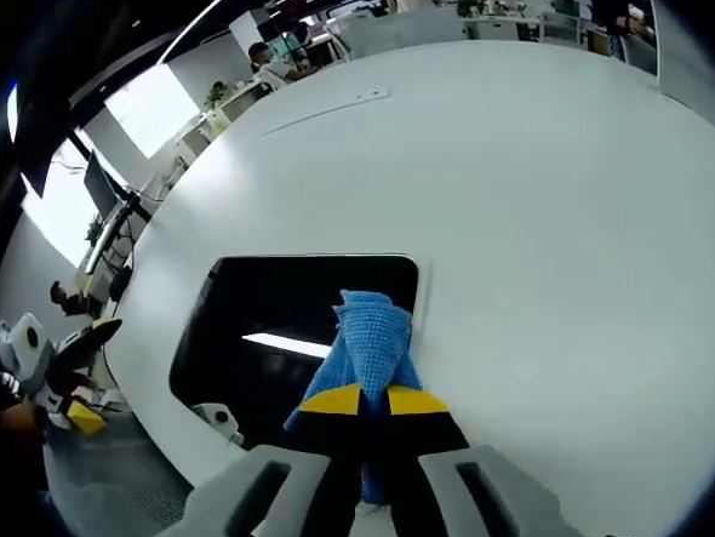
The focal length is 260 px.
### Let me know the depth of the spot at pixel (303, 116). No need to be exact.
45 cm

### If I'm looking through this camera, how far away is the spot at pixel (498, 274)? No need to be exact.
14 cm

### Depth to the spot at pixel (439, 113), please. No need to be exact.
28 cm

### camera to the spot at pixel (409, 228) distance pls
No need to be exact.
19 cm

